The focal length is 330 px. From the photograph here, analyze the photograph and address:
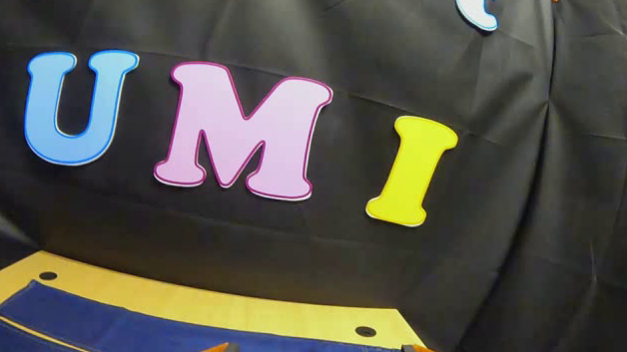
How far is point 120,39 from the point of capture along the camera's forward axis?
573 mm

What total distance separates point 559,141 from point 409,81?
48.9 cm

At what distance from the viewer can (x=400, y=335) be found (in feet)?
2.31

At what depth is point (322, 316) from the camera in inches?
29.25

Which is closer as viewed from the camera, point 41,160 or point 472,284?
point 41,160

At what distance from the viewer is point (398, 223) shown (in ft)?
2.50

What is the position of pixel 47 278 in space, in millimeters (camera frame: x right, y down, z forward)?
(-658, 260, 543)

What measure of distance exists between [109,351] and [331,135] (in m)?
0.66

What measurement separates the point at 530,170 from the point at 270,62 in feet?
2.48

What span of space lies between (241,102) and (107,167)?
354 millimetres

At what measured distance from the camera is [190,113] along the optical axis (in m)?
0.63

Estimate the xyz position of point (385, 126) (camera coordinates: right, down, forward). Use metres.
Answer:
(0.160, -0.128, 0.692)

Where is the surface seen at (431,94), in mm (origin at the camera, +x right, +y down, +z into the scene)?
(271, -220, 685)

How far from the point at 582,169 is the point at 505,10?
0.53 m

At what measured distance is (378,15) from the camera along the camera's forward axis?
0.62m

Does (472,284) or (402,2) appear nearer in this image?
(402,2)

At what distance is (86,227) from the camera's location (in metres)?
0.66

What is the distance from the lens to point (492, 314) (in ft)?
2.65

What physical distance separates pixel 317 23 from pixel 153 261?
2.434ft

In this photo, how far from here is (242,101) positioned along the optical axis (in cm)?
63.8
